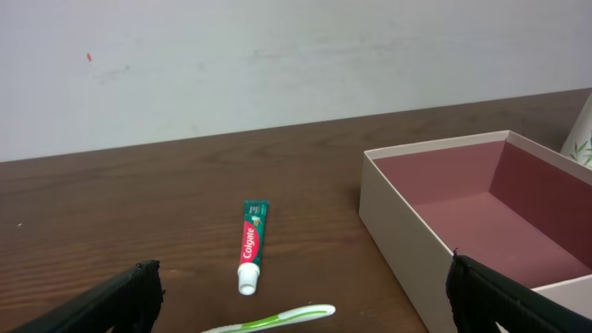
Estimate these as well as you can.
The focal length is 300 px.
Prompt: Do you know how far the fingertips are from the toothbrush in cm? Digits only.
Response: 18.8

Prompt: How far do I need to slide sideways to line up with the toothpaste tube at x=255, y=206 in cm?
Response: 5.5 to the left

Prompt: The toothpaste tube: still ahead of the fingertips after they advance 50cm in the direction they face? (yes/no)
Response: No

